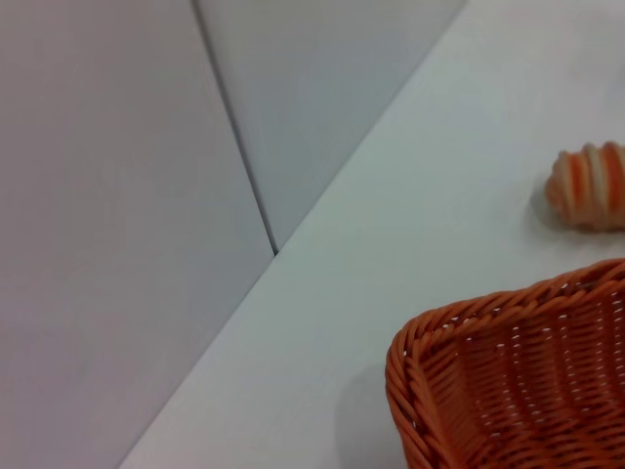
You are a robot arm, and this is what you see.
Query: What distance is the point at (602,329) from the camera at?
Result: Approximately 312 mm
Query: Checking: how far is the point at (534,433) from the long bread seen at (588,187)?
Result: Approximately 162 mm
Query: How far off is the point at (275,167) from the point at (602,329)?
Result: Approximately 215 mm
Query: Now find how far the point at (496,421) is from the point at (243,345).
Result: Approximately 170 mm
Query: Need the farther of the point at (534,433) and the point at (243,345) from the camera.
Result: The point at (243,345)
